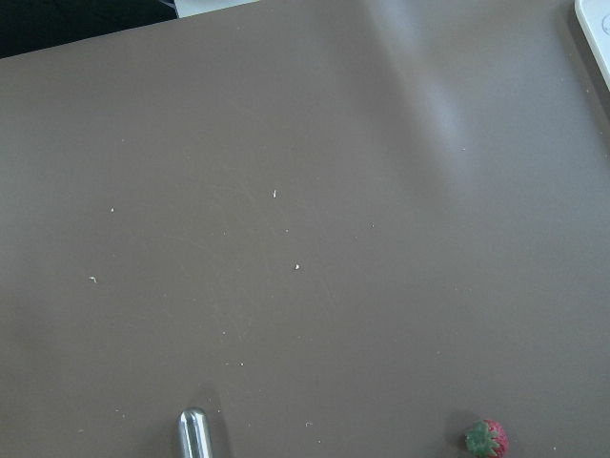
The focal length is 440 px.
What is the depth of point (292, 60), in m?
0.45
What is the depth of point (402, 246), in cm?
41.2
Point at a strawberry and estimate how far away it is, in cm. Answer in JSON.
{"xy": [486, 439], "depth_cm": 35.6}
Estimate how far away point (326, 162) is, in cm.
42.5
